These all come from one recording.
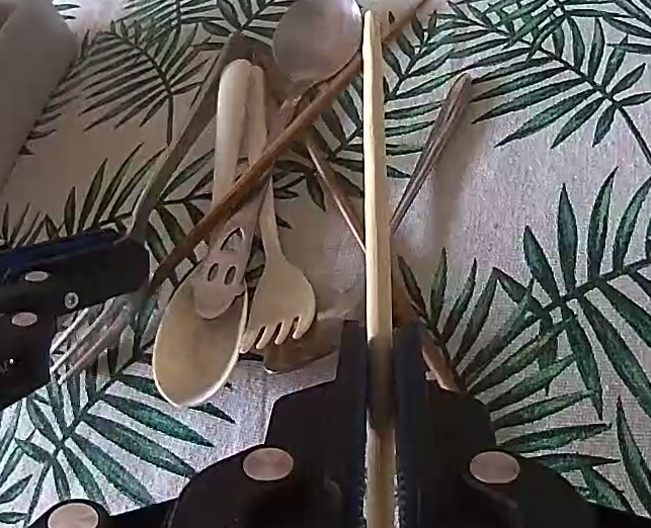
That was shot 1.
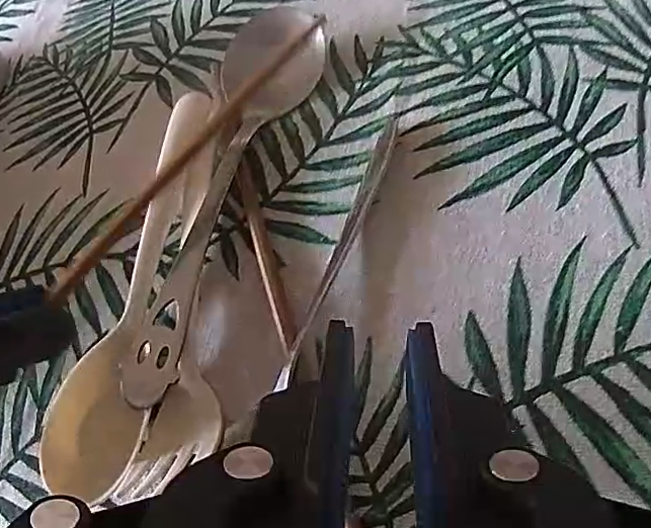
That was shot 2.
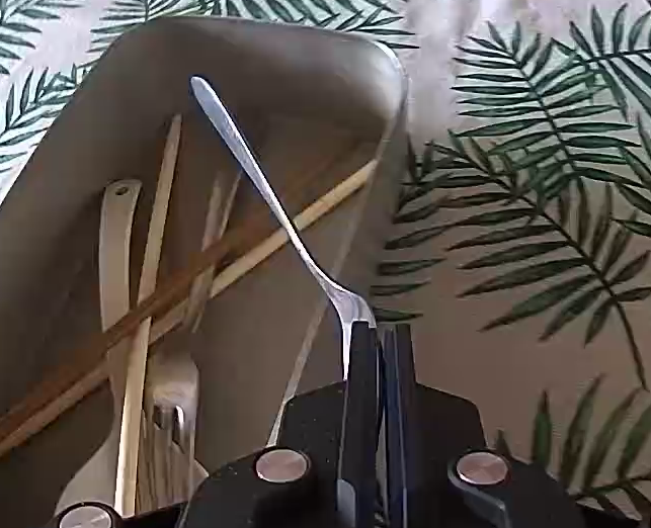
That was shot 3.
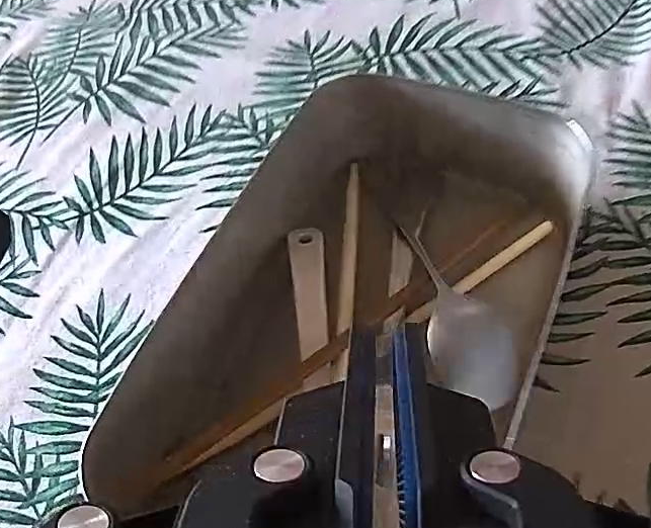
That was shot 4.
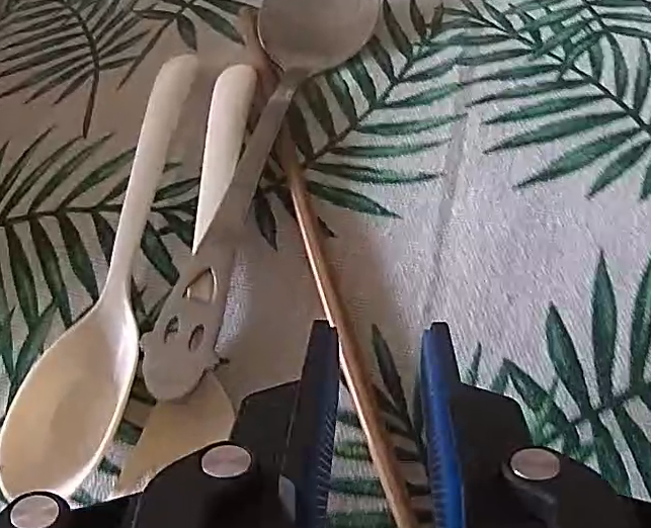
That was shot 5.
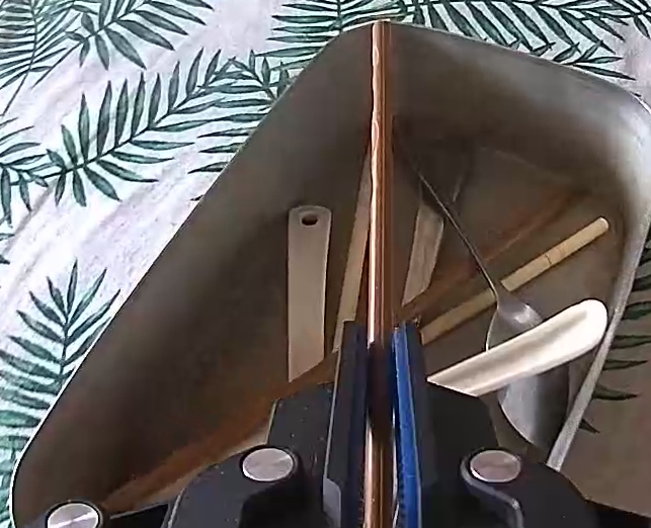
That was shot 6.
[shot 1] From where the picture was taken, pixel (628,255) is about 19cm away.
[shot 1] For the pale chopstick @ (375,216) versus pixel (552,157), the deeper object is pixel (552,157).
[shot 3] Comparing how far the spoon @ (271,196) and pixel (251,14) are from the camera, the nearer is the spoon @ (271,196).
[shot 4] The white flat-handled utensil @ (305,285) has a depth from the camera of 25cm.
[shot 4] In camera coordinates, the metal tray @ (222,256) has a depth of 23cm.
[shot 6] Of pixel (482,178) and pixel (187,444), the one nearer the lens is pixel (187,444).
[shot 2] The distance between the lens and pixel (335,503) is 8cm.
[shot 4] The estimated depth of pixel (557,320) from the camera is 24cm.
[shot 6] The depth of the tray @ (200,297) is 20cm.
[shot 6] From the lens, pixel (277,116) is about 20cm away.
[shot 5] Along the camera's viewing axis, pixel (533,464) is 8cm out.
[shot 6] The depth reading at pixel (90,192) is 27cm.
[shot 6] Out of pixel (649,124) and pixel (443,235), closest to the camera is pixel (649,124).
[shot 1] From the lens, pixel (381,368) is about 12cm away.
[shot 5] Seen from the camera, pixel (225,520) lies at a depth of 8cm.
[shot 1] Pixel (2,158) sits 30cm from the camera.
